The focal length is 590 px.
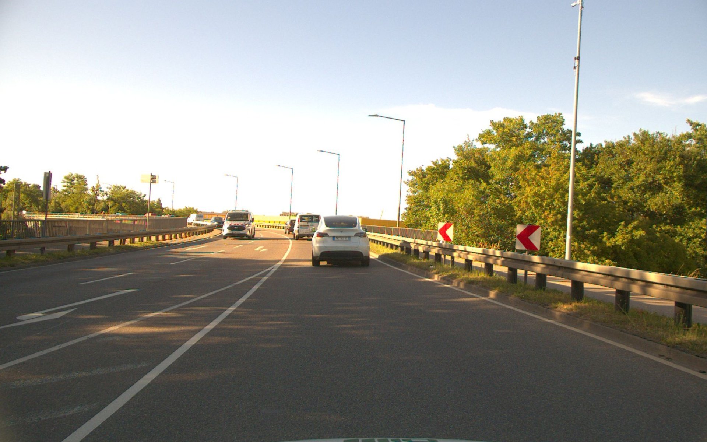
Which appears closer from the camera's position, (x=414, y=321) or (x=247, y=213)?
(x=414, y=321)

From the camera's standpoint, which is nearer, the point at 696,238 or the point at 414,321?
the point at 414,321

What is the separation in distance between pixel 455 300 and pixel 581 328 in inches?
124

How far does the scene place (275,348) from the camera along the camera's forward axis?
7152 mm

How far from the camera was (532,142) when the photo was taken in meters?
39.9

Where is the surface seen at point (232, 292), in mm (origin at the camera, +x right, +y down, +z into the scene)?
(-2723, 1528, 12730)

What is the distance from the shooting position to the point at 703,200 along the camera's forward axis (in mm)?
38344

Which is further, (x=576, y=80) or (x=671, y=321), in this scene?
(x=576, y=80)

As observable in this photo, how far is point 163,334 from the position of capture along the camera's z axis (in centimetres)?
804

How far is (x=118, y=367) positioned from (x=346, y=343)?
8.78ft

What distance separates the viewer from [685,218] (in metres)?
36.0

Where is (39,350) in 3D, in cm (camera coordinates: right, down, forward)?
(-377, 150, 700)

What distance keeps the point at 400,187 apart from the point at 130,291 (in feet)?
103

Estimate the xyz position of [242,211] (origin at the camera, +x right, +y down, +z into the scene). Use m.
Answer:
(-8.74, -0.44, 44.39)

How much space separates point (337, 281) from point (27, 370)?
9404mm

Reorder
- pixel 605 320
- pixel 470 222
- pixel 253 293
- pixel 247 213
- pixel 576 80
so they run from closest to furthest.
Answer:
pixel 605 320
pixel 253 293
pixel 576 80
pixel 470 222
pixel 247 213

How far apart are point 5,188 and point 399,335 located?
79.1 feet

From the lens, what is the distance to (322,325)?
8781 mm

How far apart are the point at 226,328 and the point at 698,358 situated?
5.96m

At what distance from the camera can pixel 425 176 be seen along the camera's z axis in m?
43.1

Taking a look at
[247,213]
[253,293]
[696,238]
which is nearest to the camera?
[253,293]

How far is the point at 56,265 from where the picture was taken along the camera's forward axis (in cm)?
1958

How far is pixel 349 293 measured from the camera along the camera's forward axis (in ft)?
41.3
